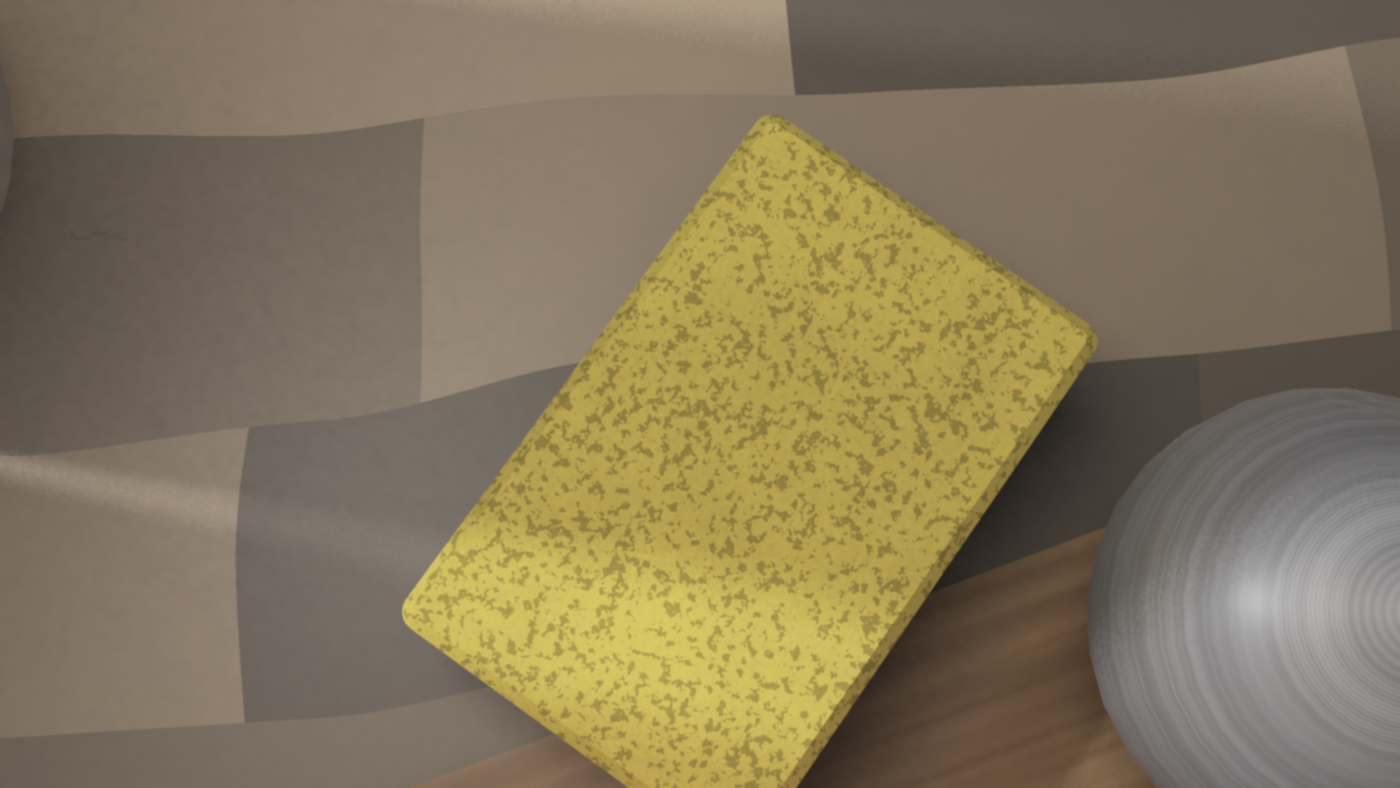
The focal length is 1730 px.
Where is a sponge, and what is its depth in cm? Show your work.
Pixel: (751, 476)
Opposite edges: (566, 741), (941, 225)
Apparent size = √((941 - 566)² + (741 - 225)²) = 638 px
Real size ≈ 9.5 cm
Distance = focal length · real size / apparent size = 1730 · 9.5 / 638 = 25.8 cm
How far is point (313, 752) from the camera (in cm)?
29.0
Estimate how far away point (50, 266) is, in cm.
30.4
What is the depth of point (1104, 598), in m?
0.252
